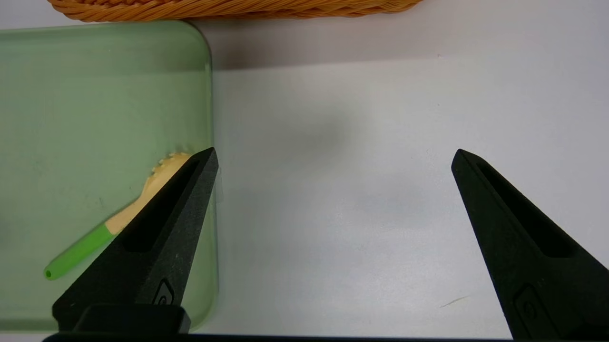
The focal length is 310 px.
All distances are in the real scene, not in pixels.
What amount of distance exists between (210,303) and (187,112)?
17.0 cm

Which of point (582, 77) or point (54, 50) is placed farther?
point (54, 50)

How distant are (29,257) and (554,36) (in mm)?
500

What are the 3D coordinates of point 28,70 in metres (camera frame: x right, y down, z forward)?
(-0.256, -0.095, 0.281)

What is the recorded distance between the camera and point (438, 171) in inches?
10.26

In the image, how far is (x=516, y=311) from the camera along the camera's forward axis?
0.075 m

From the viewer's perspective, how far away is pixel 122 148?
0.903 ft

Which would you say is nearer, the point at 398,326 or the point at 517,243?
the point at 517,243

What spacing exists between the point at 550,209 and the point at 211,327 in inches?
12.06

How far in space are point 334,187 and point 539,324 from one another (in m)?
0.202

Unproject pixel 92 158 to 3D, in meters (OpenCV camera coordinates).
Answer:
(-0.194, -0.013, 0.277)

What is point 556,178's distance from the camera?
0.254 metres

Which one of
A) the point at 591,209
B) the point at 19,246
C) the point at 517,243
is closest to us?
the point at 517,243

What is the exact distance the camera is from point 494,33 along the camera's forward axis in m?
0.260

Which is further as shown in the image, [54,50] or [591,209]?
[54,50]

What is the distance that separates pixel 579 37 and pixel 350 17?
19.1 centimetres

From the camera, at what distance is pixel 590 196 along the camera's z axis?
0.252m

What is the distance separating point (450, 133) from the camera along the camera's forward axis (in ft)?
0.855

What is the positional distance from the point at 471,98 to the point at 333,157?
12.7cm

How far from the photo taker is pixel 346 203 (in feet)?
0.869

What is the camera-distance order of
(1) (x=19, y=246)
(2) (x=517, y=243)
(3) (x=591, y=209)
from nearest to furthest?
(2) (x=517, y=243) < (3) (x=591, y=209) < (1) (x=19, y=246)

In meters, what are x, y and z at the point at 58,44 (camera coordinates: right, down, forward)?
(-0.228, -0.118, 0.280)

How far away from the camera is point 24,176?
11.03 inches
